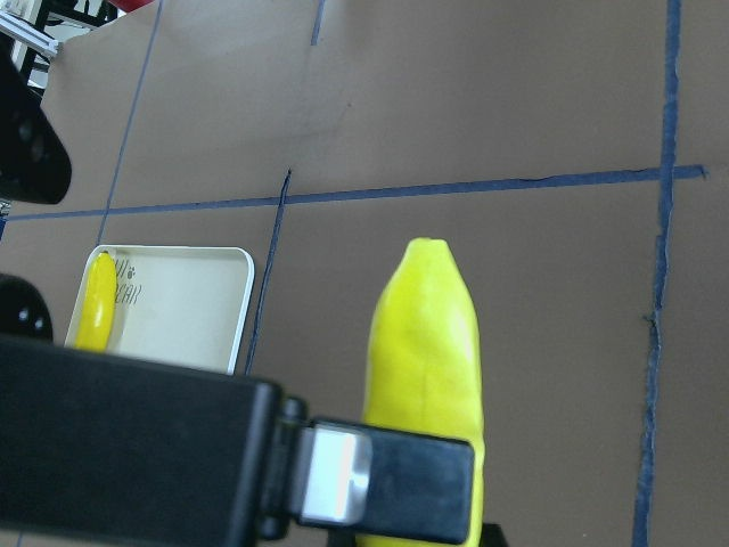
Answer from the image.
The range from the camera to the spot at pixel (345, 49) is 25 inches.
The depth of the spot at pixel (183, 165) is 30 inches.
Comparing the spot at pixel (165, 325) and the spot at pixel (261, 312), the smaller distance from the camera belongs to the spot at pixel (261, 312).
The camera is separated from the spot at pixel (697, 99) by 15 inches.
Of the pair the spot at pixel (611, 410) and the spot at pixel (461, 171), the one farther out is the spot at pixel (461, 171).
